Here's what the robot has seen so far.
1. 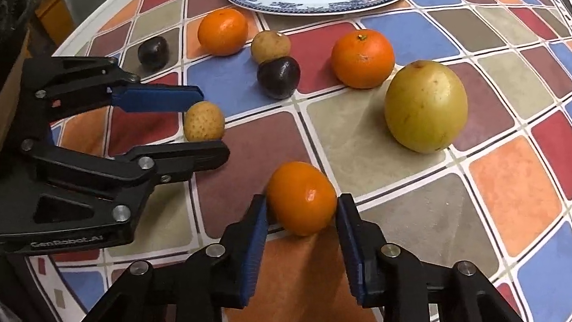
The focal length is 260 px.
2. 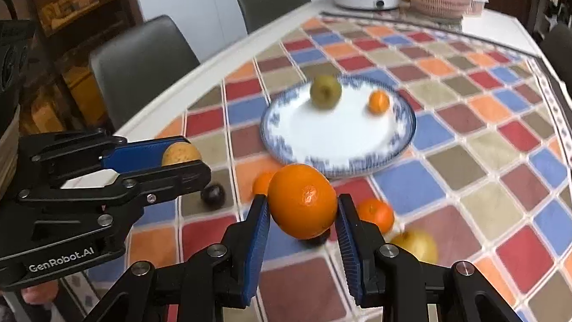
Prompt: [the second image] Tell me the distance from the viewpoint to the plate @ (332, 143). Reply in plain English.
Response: The image puts the plate @ (332, 143) at a depth of 33.9 cm.

